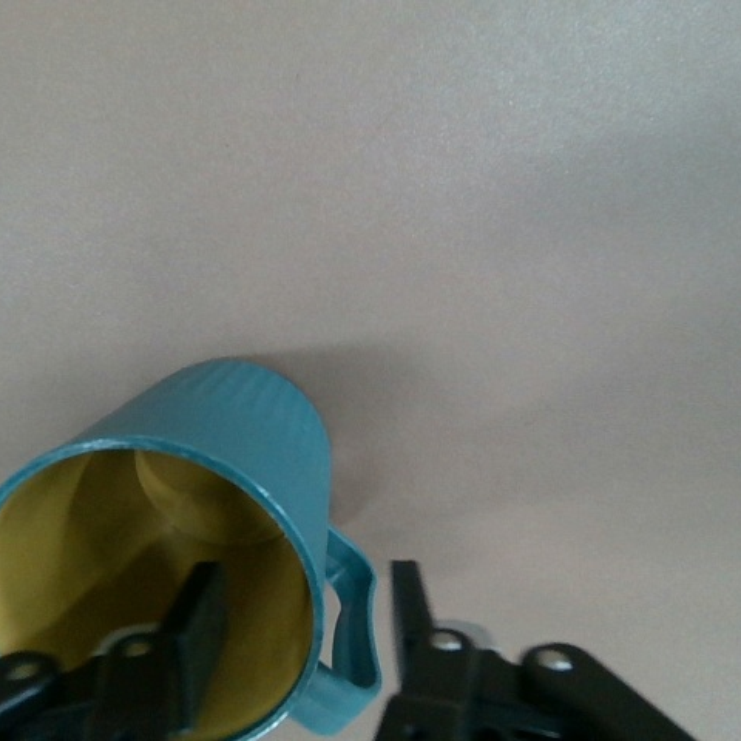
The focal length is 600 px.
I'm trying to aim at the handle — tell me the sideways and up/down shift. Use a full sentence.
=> In its own frame, the gripper should go toward the handle by 10 millimeters to the right and 22 millimeters down.
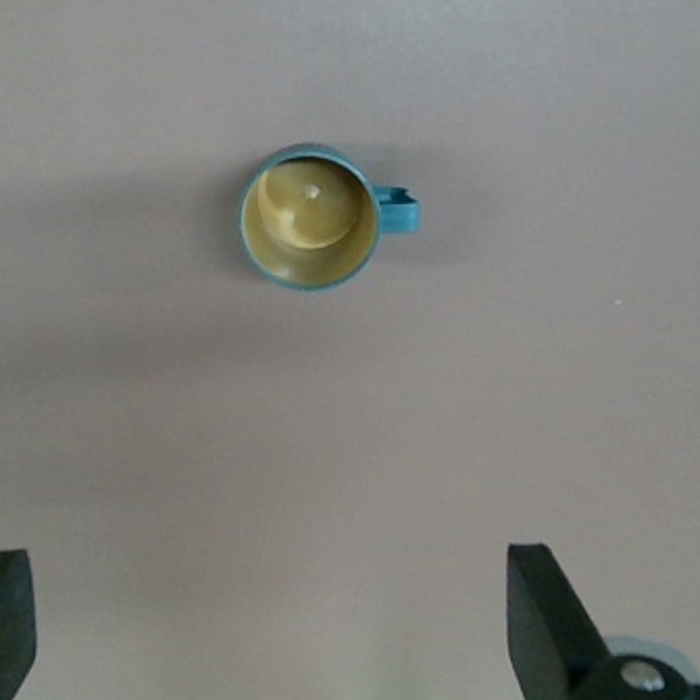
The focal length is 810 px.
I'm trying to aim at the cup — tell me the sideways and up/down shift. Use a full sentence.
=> In its own frame, the gripper should go toward the cup by 9 millimeters to the right and 49 millimeters up.
